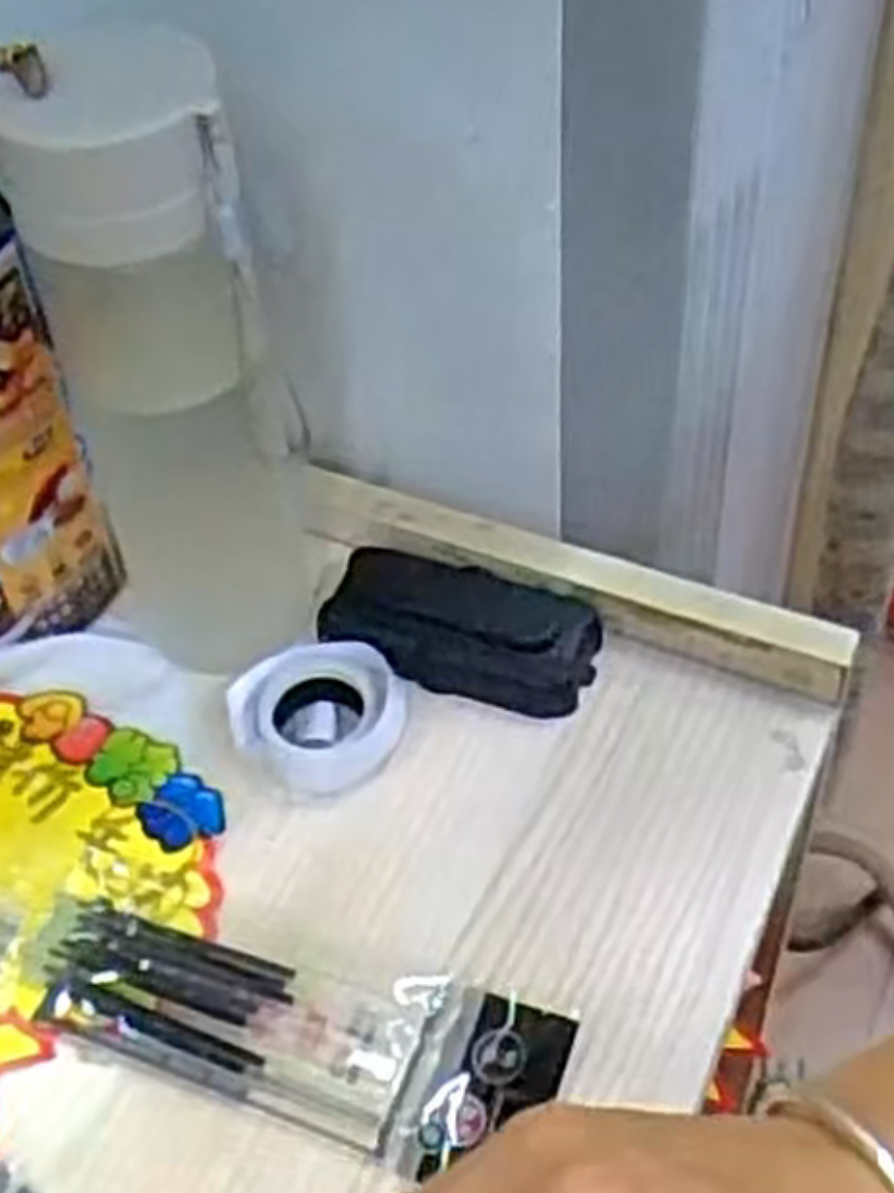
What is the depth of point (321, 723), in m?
0.537
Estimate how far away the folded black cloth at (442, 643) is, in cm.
57.3
